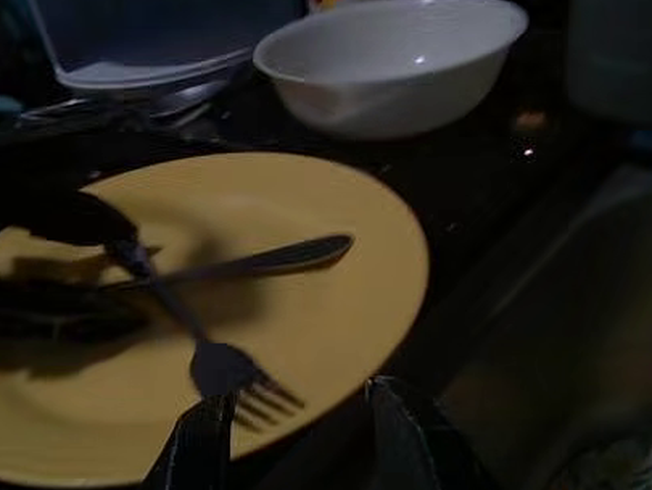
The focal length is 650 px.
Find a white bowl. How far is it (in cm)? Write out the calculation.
Location: (343, 91)
Endpoints: (275, 86), (507, 48)
Span in pixels = sqrt((507 - 275)^2 + (86 - 48)^2) = 235 px
Physical span: about 12.5 cm
Distance = focal length * physical span / span in pixels = 650 * 12.5 / 235 = 34.6 cm
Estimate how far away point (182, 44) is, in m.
0.526
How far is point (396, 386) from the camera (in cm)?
10.0
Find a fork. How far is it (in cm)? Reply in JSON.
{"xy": [222, 369], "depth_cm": 23.4}
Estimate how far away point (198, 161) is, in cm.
35.7
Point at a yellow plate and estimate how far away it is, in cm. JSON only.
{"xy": [24, 413], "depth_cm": 24.0}
